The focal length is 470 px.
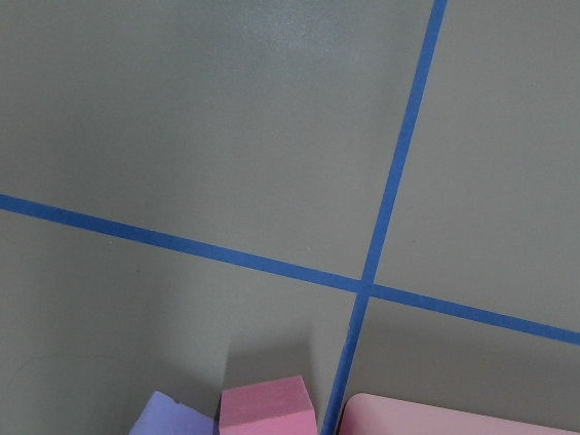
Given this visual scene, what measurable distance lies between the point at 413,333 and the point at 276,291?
0.111m

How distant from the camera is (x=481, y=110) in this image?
358mm

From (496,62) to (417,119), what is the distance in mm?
77

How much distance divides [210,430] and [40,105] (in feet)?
0.816

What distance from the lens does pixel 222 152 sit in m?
0.335

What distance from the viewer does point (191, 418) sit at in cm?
32.9

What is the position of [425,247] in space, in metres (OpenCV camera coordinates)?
(0.103, 0.023, 0.359)

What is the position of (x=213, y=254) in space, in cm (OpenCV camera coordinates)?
(-5.5, 2.7, 33.8)

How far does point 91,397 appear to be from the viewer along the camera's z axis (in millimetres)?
333

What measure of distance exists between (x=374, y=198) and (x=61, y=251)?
22.3cm

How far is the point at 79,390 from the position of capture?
1.089 ft

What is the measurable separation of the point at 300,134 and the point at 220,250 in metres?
0.101

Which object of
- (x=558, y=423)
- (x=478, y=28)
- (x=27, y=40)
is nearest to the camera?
(x=27, y=40)

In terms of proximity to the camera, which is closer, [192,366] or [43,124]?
[43,124]

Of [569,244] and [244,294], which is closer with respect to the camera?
[244,294]

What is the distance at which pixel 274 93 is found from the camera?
337 millimetres

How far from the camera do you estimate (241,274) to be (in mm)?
342

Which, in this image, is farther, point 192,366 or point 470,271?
point 470,271

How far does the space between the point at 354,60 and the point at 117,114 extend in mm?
171

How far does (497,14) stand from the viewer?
0.355 meters

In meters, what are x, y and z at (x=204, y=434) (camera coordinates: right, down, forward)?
(-0.057, 0.146, 0.318)

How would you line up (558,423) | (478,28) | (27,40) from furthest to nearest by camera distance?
(558,423) > (478,28) > (27,40)

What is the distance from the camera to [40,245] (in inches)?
12.72
